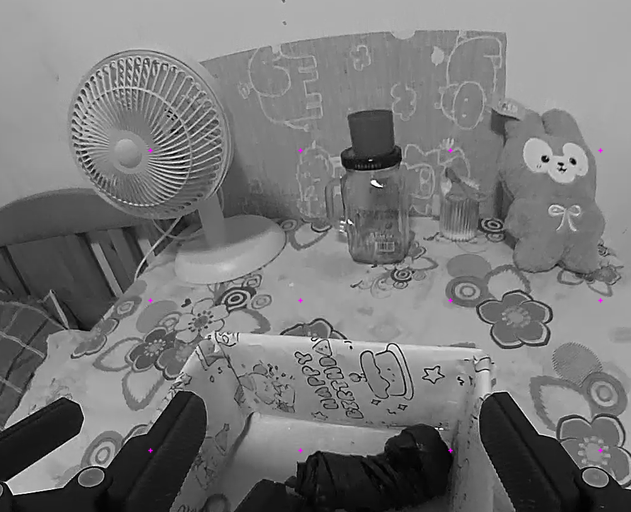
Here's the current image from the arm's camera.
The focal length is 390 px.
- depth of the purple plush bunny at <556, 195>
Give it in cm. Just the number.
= 39.4
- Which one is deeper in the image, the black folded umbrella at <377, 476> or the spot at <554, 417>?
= spot at <554, 417>
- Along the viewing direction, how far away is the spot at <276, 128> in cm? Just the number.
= 57.9
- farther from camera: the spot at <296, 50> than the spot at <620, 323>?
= yes
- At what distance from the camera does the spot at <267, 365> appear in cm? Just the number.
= 26.4
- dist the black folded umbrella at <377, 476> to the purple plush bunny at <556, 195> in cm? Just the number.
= 37.5
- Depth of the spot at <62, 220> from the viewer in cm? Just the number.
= 75.6
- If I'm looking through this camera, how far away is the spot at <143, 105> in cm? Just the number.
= 35.4
